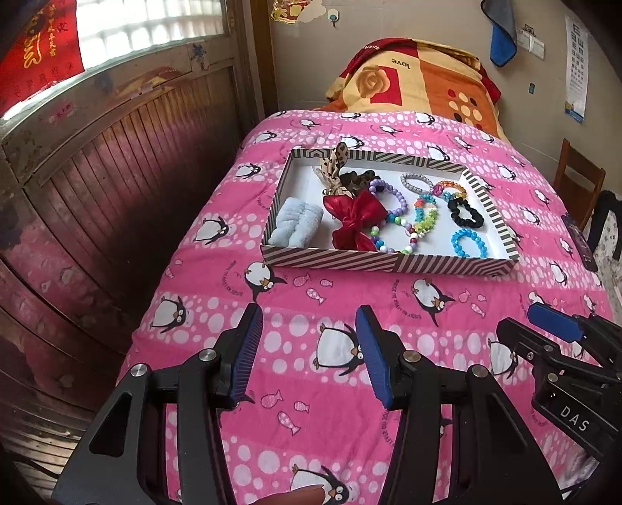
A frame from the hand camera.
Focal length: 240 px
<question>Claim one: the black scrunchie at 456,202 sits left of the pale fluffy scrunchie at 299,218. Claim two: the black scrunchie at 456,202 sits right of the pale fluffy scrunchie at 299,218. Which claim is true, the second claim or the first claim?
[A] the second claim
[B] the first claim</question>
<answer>[A] the second claim</answer>
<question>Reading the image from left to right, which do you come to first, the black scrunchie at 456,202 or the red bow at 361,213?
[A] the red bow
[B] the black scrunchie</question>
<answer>[A] the red bow</answer>
